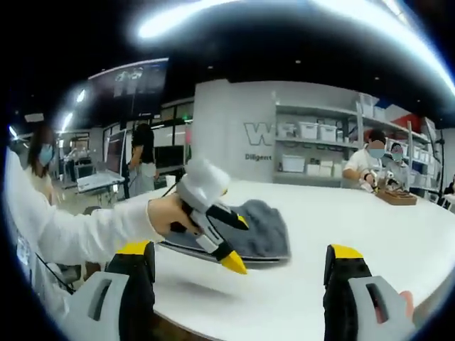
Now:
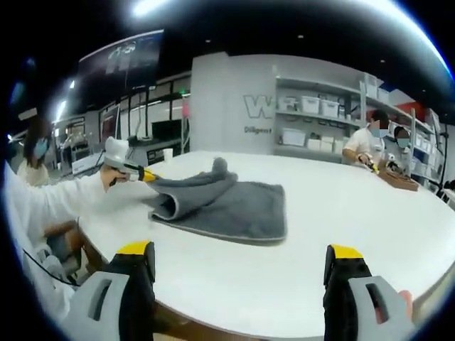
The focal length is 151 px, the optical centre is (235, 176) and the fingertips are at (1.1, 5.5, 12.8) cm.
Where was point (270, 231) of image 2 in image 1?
[273, 251]
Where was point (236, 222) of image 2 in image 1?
[239, 242]
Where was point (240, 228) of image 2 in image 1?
[244, 247]
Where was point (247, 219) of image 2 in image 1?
[250, 239]
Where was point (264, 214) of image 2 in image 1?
[267, 235]
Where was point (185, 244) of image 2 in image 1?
[189, 265]
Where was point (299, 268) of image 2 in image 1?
[301, 284]
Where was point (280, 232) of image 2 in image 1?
[283, 252]
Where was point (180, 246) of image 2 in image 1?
[184, 267]
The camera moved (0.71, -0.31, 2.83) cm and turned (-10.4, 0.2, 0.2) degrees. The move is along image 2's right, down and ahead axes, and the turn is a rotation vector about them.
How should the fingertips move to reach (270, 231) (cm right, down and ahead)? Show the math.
In image 1: (273, 251)
Lens distortion: too large to triangulate
Estimated depth ≈ 31.2 cm
Right of the camera ≈ 7.7 cm
Down from the camera ≈ 12.2 cm
Offset = (right, down, depth) - fingertips = (7.7, 12.2, 31.2) - (1.1, 5.5, 12.8) = (6.6, 6.7, 18.4) cm
Between the fingers? no
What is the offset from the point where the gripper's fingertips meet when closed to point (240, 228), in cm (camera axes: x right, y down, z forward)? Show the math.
In image 1: (244, 247)
Lens distortion: too large to triangulate
Estimated depth ≈ 32.8 cm
Right of the camera ≈ 1.1 cm
Down from the camera ≈ 11.7 cm
Offset = (right, down, depth) - fingertips = (1.1, 11.7, 32.8) - (1.1, 5.5, 12.8) = (0.0, 6.2, 20.0) cm
Between the fingers? no
